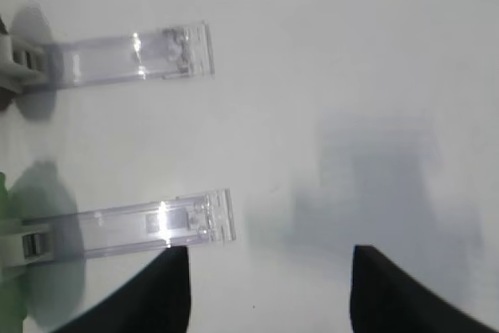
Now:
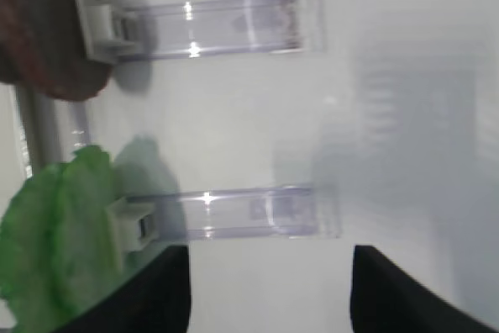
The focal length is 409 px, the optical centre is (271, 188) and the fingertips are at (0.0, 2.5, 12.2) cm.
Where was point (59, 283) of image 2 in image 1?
out of view
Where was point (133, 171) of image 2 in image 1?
[33, 195]
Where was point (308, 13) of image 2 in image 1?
[197, 43]
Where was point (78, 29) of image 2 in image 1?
out of view
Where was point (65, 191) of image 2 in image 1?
out of view
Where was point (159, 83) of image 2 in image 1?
[62, 110]
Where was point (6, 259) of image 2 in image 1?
out of view
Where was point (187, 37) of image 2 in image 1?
[90, 68]
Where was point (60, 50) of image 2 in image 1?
out of view
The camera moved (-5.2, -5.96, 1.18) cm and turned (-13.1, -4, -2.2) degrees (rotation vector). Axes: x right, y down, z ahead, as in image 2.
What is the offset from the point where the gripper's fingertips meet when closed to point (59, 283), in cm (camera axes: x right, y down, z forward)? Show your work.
Same point in image 1: out of view, so can't triangulate
Depth ≈ 20.5 cm
Right of the camera = (x - centre x) * depth / focal length = (59 - 271) * 20.5 / 409 = -10.6 cm
Down from the camera = (y - centre y) * depth / focal length = (283 - 188) * 20.5 / 409 = 4.8 cm
From the fingertips = (right, down, depth) - fingertips = (-10.6, 4.8, 20.5) - (0.0, 2.5, 12.2) = (-10.6, 2.3, 8.3) cm
Between the fingers? no
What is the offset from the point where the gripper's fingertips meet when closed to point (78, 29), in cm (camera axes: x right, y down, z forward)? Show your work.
Same point in image 1: out of view, so can't triangulate
Depth ≈ 22.4 cm
Right of the camera ≈ -10.4 cm
Down from the camera ≈ -8.6 cm
From the fingertips = (right, down, depth) - fingertips = (-10.4, -8.6, 22.4) - (0.0, 2.5, 12.2) = (-10.4, -11.1, 10.2) cm
Between the fingers? no
